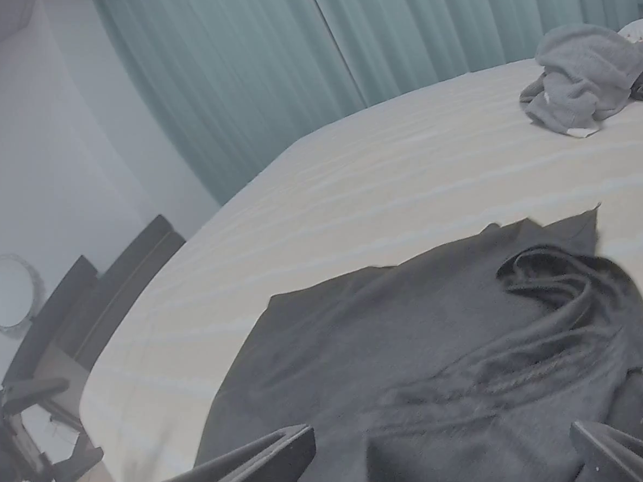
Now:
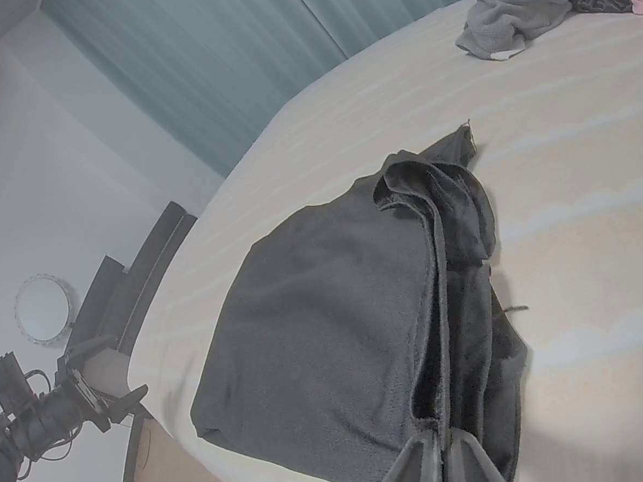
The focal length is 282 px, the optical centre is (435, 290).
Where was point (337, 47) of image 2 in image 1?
[356, 87]
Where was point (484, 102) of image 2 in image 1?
[581, 182]
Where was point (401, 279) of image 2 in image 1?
[572, 402]
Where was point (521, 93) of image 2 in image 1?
[620, 179]
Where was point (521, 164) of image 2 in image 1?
out of view
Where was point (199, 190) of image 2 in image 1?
[191, 210]
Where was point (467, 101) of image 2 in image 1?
[559, 177]
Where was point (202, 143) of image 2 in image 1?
[204, 162]
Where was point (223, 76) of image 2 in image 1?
[239, 99]
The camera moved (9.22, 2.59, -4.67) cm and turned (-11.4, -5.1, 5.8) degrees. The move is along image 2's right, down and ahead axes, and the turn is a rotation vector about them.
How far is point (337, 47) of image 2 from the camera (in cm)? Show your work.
In image 1: (356, 87)
Lens distortion: too large to triangulate
Depth by eye ~ 116.7 cm
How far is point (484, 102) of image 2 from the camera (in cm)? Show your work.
In image 1: (581, 182)
Lens distortion: too large to triangulate
Depth by eye ~ 24.1 cm
